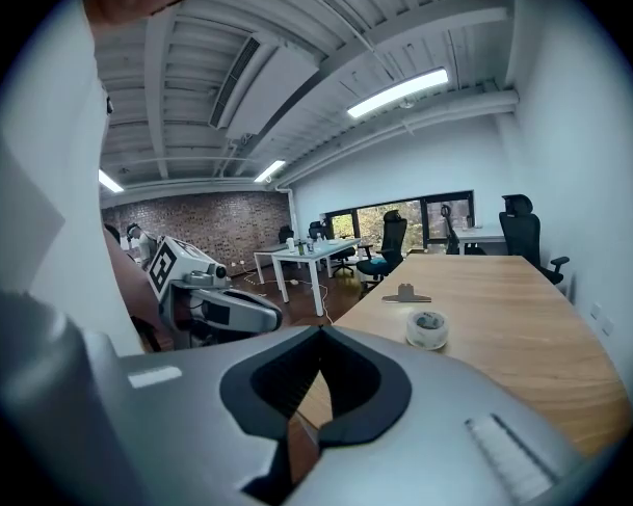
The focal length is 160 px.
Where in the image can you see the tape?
[427, 328]

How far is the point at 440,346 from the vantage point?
0.284 m

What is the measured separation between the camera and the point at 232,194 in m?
3.894

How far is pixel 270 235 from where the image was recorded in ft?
15.499

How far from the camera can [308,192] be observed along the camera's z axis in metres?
4.479

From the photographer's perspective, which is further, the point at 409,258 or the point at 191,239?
the point at 191,239

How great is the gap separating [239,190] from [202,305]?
4.482m

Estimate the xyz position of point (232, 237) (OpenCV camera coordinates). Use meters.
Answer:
(-2.290, -0.420, 3.980)

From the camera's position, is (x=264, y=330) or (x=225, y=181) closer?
(x=264, y=330)

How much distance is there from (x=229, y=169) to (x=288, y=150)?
1.624m

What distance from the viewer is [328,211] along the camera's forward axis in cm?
413.1

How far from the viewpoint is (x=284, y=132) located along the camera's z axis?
2.520 m

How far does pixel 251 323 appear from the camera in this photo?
0.137m

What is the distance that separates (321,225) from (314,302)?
2.333 m

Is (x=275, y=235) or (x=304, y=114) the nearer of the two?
(x=304, y=114)

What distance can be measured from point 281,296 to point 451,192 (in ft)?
11.283

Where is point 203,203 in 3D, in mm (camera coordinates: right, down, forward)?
(-2894, -1263, 3422)

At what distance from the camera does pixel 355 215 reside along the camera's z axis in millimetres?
3748
